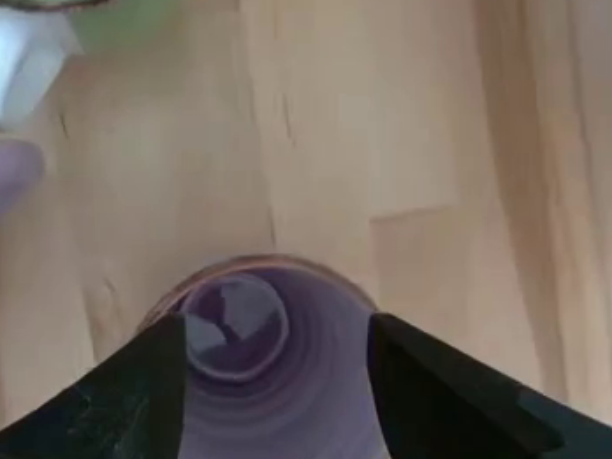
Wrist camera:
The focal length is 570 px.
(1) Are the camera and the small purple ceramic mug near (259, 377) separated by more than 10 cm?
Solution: Yes.
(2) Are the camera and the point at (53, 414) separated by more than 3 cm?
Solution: Yes.
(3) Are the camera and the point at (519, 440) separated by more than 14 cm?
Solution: No.
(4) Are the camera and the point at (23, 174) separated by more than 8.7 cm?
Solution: Yes.
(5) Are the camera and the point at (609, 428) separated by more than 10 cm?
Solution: No.
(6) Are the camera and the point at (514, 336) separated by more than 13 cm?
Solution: Yes.
